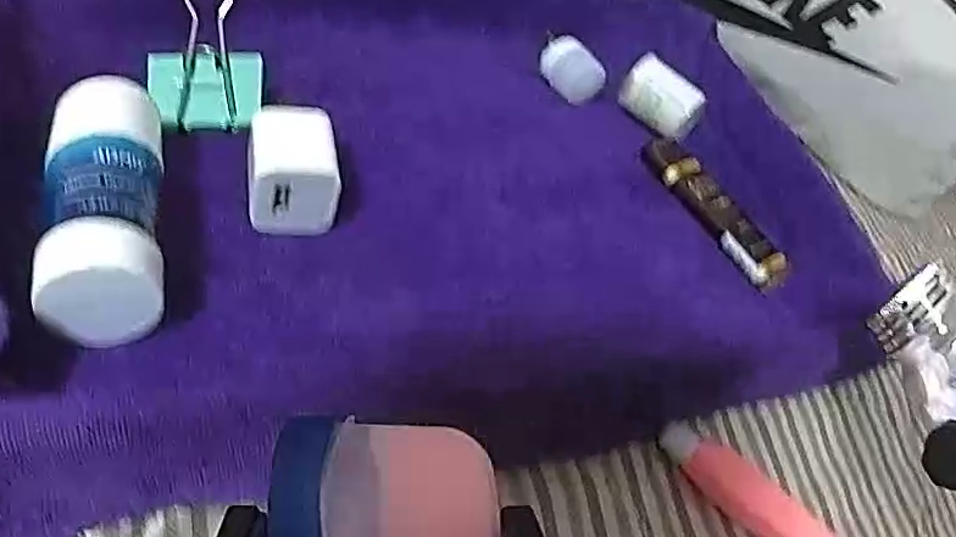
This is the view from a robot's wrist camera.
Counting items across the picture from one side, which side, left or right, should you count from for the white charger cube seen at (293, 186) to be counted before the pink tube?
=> left
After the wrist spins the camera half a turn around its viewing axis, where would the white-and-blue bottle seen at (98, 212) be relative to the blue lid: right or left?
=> right
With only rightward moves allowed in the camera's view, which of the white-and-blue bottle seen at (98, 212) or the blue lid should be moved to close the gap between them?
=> the white-and-blue bottle
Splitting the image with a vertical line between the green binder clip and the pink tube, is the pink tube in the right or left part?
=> right
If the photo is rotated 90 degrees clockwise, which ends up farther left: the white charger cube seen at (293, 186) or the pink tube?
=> the pink tube
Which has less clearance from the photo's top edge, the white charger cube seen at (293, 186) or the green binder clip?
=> the green binder clip
